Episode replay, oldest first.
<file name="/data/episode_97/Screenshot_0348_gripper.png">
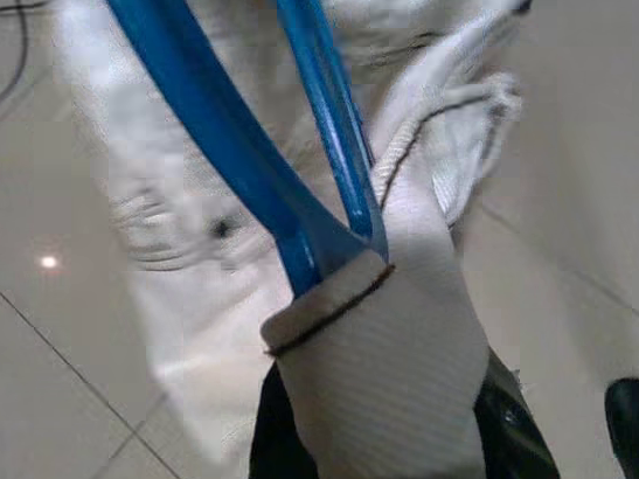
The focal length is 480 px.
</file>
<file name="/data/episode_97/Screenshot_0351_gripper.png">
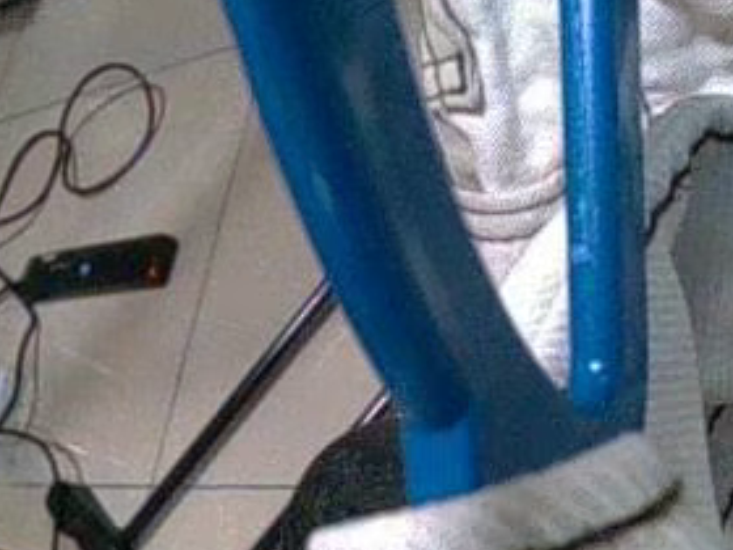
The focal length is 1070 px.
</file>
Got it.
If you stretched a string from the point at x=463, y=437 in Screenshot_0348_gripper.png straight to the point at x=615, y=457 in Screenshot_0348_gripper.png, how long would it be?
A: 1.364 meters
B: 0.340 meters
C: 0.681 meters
C
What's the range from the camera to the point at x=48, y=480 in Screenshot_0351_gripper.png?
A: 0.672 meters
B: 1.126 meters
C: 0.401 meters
B
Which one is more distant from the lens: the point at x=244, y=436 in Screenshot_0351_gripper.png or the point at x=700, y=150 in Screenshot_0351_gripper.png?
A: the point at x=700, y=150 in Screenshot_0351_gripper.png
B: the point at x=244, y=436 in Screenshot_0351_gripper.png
B
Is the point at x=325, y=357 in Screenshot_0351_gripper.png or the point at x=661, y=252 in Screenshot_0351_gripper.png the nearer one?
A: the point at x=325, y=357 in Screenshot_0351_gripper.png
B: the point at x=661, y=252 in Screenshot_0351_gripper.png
B
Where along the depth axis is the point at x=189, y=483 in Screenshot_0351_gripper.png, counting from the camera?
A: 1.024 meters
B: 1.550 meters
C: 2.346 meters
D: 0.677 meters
A
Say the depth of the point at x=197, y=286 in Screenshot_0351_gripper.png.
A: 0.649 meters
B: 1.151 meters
B
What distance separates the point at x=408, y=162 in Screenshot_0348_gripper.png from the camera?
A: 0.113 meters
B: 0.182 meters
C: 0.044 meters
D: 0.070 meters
A
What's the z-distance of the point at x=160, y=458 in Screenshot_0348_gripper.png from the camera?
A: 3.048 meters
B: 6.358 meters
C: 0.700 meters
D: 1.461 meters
C
